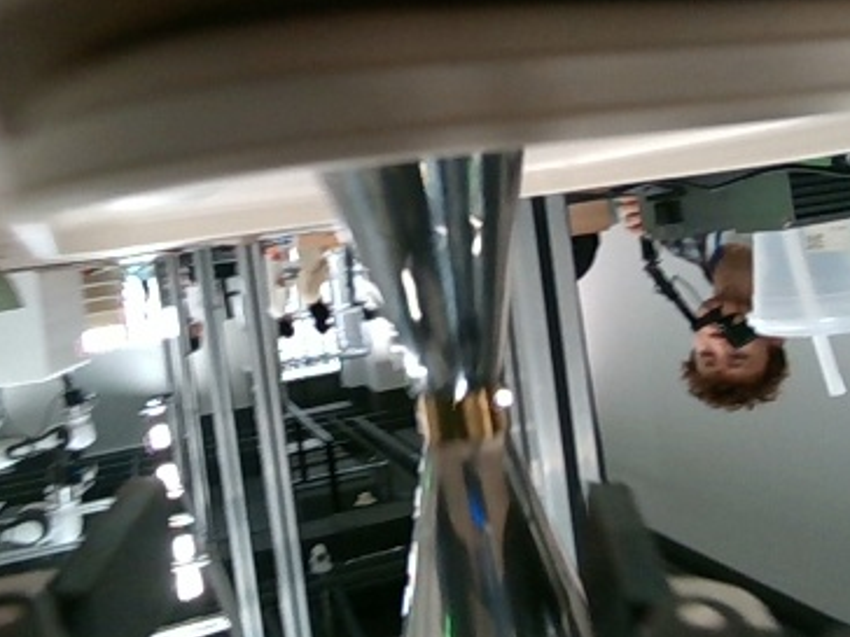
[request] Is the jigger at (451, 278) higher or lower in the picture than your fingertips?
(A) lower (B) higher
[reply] (B)
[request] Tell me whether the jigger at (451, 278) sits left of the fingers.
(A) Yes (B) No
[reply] (B)
